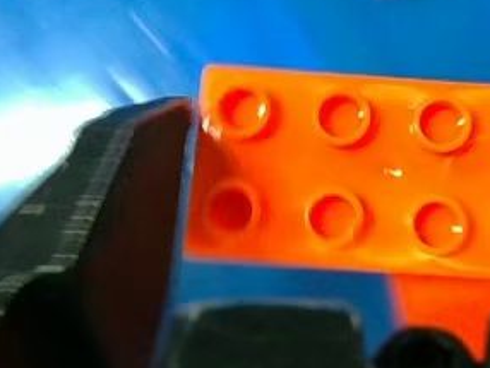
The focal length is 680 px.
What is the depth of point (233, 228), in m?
0.097
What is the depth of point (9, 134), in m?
0.141
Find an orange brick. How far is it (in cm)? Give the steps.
Position in the image: (350, 172)
Edges: (383, 270), (396, 79)
Span in the image = sqrt((396 - 383)^2 + (270 - 79)^2) = 191 px
Real span: about 2.8 cm
Distance from the camera = focal length * real span / span in the image = 680 * 2.8 / 191 = 10.0 cm
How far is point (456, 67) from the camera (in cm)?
14.5
